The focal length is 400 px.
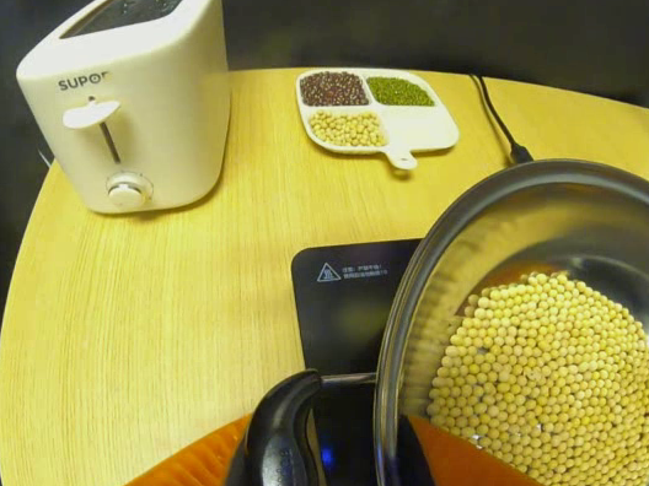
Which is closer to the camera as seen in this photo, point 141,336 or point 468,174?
point 141,336

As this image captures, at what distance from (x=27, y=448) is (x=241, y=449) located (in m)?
0.19

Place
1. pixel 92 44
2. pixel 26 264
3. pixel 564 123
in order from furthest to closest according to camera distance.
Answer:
pixel 564 123, pixel 26 264, pixel 92 44

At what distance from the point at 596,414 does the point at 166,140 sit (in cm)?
32.1

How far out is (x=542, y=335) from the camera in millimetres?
190

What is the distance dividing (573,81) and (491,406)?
582 millimetres

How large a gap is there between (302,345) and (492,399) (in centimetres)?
10.3

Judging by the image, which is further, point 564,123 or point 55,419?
point 564,123

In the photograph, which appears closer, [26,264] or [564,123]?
[26,264]

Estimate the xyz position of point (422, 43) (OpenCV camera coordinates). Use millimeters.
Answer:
(118, -279, 415)

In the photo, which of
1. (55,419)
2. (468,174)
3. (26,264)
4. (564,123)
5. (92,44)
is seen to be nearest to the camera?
(92,44)

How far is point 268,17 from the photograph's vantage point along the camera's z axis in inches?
14.28

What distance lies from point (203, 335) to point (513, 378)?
186 millimetres

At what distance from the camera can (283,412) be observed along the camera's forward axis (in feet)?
0.40

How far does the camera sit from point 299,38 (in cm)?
39.5

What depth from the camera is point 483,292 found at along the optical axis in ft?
0.66

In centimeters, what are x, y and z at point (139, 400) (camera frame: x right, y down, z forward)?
(-11.5, 10.9, 20.5)

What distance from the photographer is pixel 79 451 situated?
0.18m

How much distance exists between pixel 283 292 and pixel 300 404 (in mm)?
138

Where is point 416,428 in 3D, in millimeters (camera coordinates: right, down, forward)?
(32, 75, 122)

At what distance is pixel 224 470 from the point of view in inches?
3.86

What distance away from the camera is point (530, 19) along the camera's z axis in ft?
1.22

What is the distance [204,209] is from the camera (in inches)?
11.70
